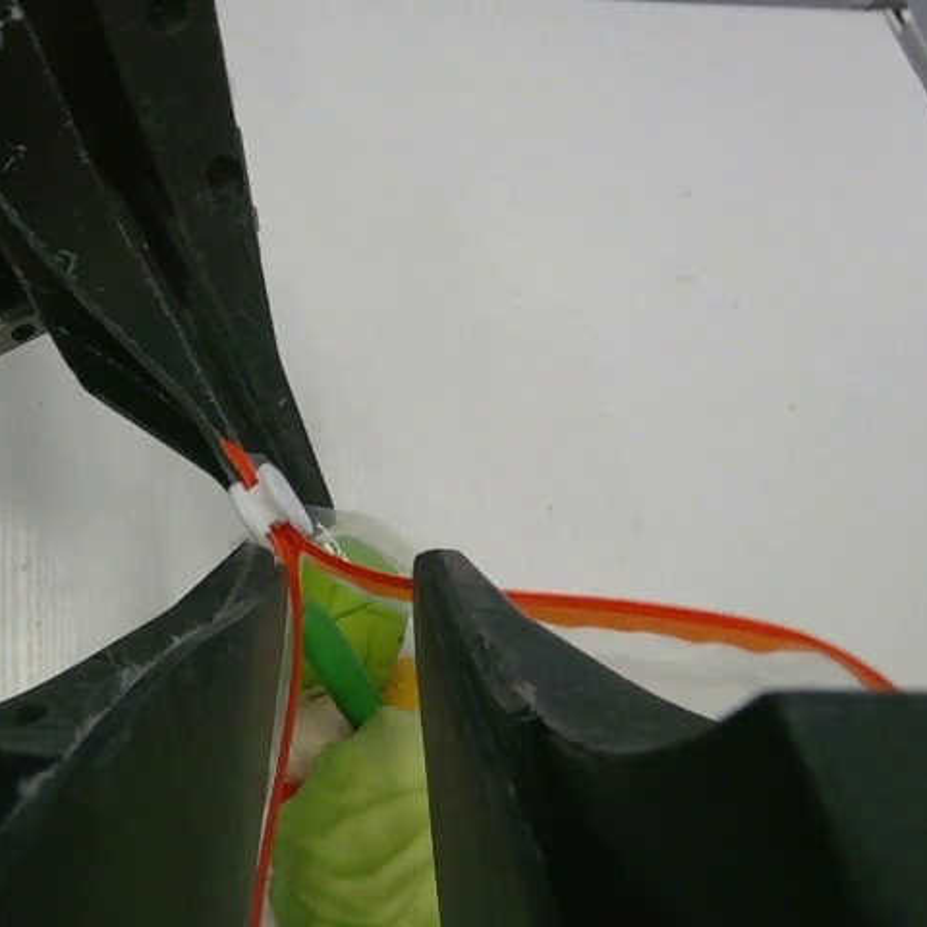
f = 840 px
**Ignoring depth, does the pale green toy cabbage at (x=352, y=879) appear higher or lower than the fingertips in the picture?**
lower

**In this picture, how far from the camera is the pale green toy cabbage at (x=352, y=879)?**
23.1 centimetres

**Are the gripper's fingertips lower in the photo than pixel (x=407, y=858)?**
no

